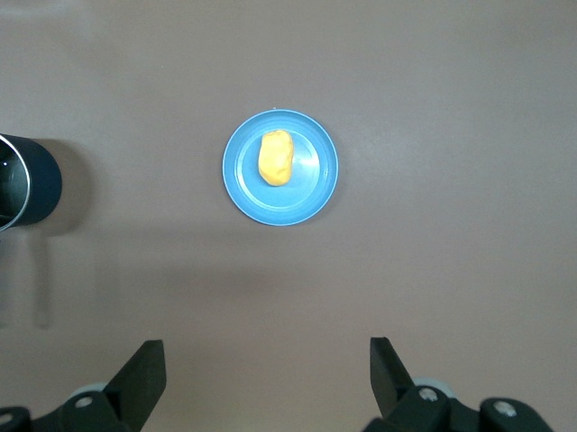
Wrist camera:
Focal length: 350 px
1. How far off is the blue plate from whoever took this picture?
roughly 61.8 cm
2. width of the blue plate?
roughly 19.8 cm
